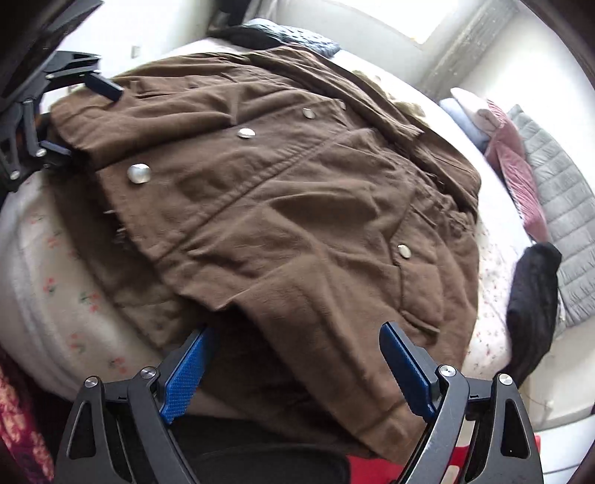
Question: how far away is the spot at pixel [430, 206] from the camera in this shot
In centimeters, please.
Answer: 26.3 centimeters

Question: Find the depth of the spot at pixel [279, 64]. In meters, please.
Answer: 0.305 meters

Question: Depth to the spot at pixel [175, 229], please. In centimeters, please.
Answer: 11.7 centimeters

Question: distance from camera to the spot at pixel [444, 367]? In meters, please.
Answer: 0.070 meters

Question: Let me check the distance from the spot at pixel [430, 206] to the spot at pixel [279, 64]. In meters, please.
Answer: 0.357 meters

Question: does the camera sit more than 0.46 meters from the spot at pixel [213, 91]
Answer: No

